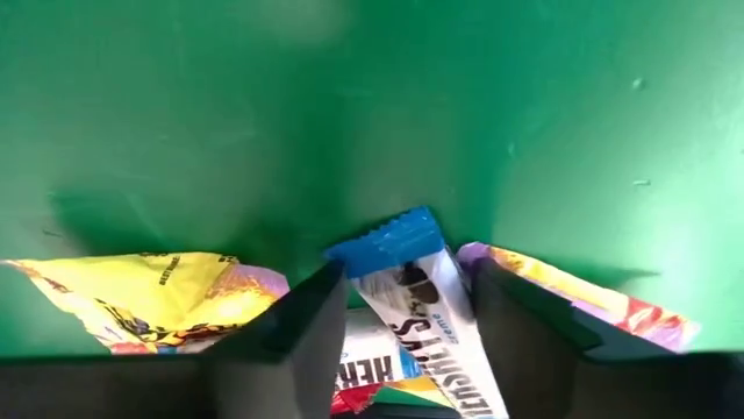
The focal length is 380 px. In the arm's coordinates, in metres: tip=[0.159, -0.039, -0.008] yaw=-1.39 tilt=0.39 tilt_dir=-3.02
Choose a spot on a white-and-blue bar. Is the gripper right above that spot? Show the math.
White-and-blue bar: at (414, 290)
Going straight down, the gripper lands at: (417, 275)
Error right in the picture ≈ -0.002 m
Error up in the picture ≈ 0.008 m, after correcting for the viewing angle (in raw pixels, the point is below the landing spot)
Picture right, in the arm's axes = (cos(yaw), sin(yaw)) = (cos(-1.39), sin(-1.39)) = (0.180, -0.984)
Picture up, in the arm's axes = (-sin(yaw), cos(yaw)) = (0.984, 0.180)
Move = error right × picture right + error up × picture up = -0.002 × (0.180, -0.984) + 0.008 × (0.984, 0.180) = (0.008, 0.003) m
New position = tip + move = (0.159, -0.039) + (0.008, 0.003) = (0.167, -0.036) m
Length of the move = √(0.008² + 0.003²) = 0.009 m
Lined up (within 0.02 m)? 0.009 < 0.02, so yes
